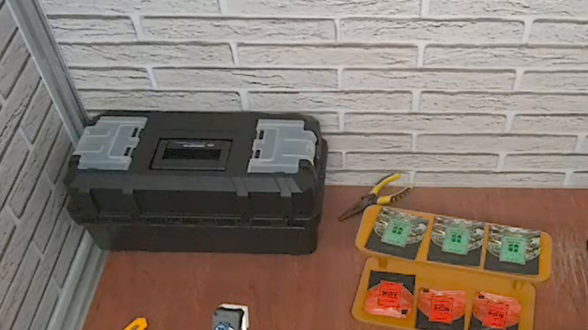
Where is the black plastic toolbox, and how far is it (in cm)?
(216, 182), 100.9 cm
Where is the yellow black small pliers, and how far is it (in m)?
(381, 193), 1.219 m
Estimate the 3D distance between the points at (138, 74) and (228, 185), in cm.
27.1
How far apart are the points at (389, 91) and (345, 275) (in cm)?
33.1
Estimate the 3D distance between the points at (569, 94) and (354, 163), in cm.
41.3
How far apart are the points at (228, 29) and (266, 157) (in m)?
0.211
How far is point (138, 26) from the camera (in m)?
1.009
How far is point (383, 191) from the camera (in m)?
1.224
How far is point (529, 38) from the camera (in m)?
1.027
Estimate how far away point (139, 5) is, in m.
0.980
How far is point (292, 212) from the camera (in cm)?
102.1
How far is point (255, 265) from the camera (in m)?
1.111
